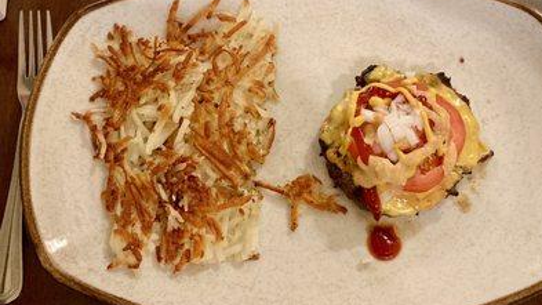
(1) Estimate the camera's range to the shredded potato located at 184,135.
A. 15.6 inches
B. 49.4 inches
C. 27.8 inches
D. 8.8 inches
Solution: C
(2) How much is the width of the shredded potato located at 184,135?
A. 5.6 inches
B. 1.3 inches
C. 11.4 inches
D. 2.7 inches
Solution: A
